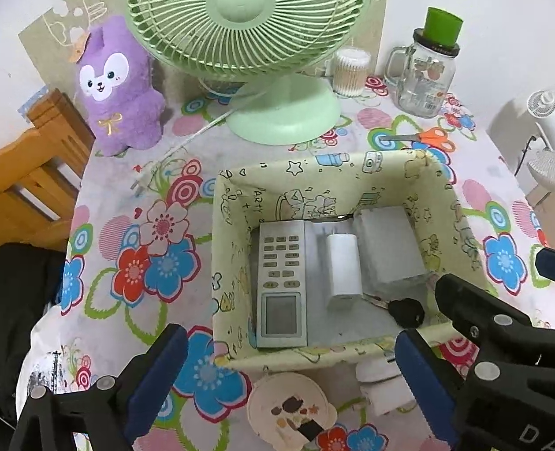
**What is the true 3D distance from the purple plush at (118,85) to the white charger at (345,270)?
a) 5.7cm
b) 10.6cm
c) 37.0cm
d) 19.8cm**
c

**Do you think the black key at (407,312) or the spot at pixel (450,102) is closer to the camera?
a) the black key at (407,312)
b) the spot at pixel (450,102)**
a

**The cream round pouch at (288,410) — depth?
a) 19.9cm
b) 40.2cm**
a

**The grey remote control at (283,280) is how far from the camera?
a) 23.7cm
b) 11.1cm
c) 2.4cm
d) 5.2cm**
a

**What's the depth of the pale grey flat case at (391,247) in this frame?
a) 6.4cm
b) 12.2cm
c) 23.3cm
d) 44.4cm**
c

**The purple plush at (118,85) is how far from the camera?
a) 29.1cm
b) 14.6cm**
a

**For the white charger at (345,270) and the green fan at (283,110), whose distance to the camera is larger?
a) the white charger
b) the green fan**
b

